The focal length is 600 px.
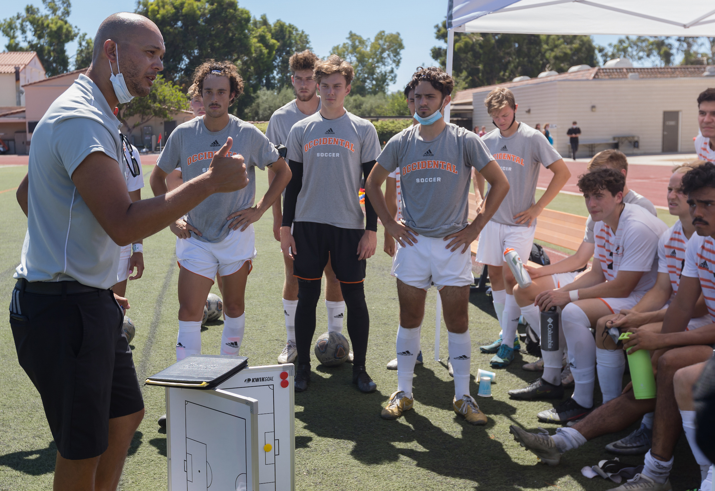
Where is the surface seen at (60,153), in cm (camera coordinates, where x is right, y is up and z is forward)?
(-97, 30, 196)

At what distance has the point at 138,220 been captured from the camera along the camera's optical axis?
196cm

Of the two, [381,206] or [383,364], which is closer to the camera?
[381,206]

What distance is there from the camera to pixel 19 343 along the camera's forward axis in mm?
2150

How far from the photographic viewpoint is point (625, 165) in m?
4.62

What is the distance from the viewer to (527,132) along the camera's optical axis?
536cm

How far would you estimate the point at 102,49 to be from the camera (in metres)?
2.19

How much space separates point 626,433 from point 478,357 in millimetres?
1585

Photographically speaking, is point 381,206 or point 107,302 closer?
point 107,302

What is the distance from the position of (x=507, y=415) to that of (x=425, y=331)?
1.94 meters

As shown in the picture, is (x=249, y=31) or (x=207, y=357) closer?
(x=207, y=357)

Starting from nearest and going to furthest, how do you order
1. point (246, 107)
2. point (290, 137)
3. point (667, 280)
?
point (667, 280) < point (290, 137) < point (246, 107)

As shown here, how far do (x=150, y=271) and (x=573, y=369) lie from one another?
20.8 feet

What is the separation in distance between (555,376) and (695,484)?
1305 millimetres

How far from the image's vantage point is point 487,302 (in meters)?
6.94

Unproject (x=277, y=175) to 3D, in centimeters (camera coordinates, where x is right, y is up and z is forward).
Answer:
(-56, 49, 420)

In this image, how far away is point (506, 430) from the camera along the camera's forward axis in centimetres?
390

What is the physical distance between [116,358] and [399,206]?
4136 mm

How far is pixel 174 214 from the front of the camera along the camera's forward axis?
2.02 metres

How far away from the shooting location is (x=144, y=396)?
14.3ft

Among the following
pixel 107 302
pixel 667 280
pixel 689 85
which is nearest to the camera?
pixel 107 302

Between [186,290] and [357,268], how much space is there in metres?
1.26

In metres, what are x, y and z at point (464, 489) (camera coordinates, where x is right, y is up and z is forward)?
(0.57, -1.30, 3.18)
